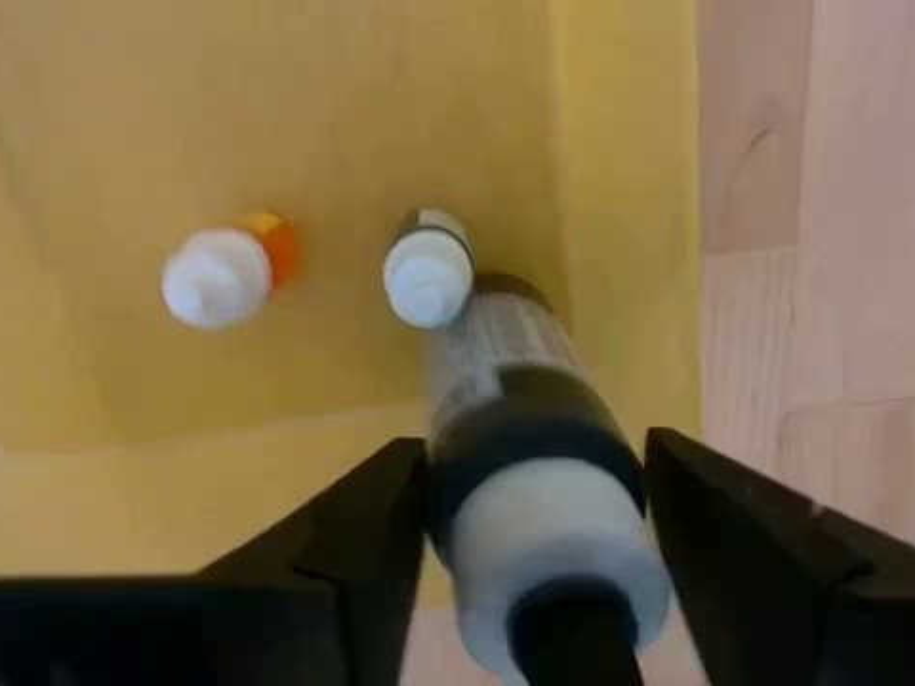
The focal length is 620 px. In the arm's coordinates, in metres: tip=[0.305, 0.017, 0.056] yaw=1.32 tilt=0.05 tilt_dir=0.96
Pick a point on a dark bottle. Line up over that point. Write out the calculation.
Dark bottle: at (523, 412)
Where the gripper would land: (539, 450)
Gap right in the picture ≈ -0.005 m
Gap up in the picture ≈ 0.016 m
Picture right, in the arm's axes = (cos(yaw), sin(yaw)) = (cos(1.32), sin(1.32)) = (0.248, 0.969)
Picture up, in the arm's axes = (-sin(yaw), cos(yaw)) = (-0.969, 0.248)
Move = gap right * picture right + gap up * picture up = -0.005 * (0.248, 0.969) + 0.016 * (-0.969, 0.248) = (-0.017, -0.001) m
Target = tip + move = (0.305, 0.017) + (-0.017, -0.001) = (0.288, 0.016) m
Length of the move = sqrt((-0.017)^2 + (-0.001)^2) = 0.017 m
Lined up already (within 0.02 m)? 0.017 < 0.02, so yes
